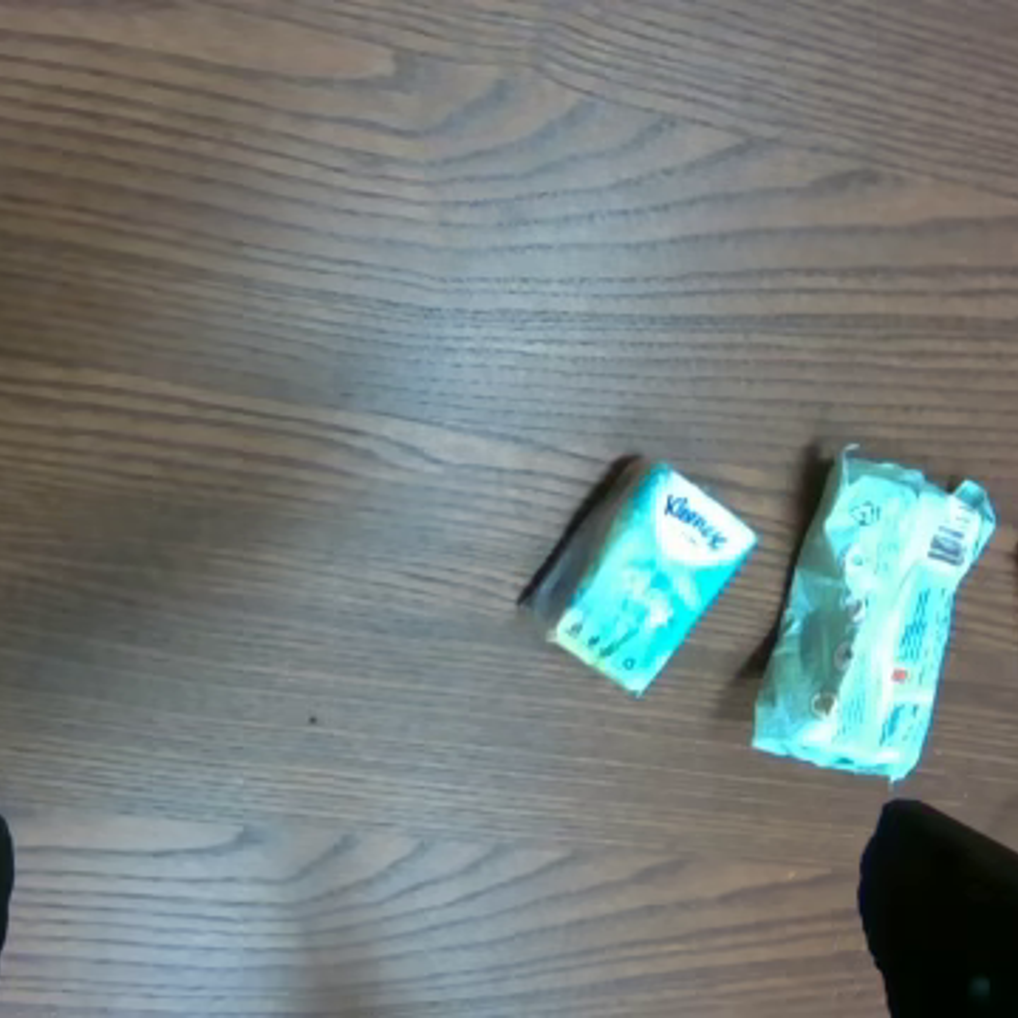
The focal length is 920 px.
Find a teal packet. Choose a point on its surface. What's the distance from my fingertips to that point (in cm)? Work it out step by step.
Where the fingertips would meet: pixel (418, 835), depth ≈ 9.5 cm
Teal packet: pixel (897, 535), depth ≈ 34.2 cm
Forward = object depth - fingertip depth = 34.2 - 9.5 = 24.7 cm
Right of the fingertips ≈ 17.7 cm
Down from the fingertips ≈ -2.4 cm
Distance = √(forward² + right² + down²) = √(24.7² + 17.7² + (-2.4)²) = 30.5 cm
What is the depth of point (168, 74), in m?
0.297
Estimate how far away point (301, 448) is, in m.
0.326
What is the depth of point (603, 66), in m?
0.320
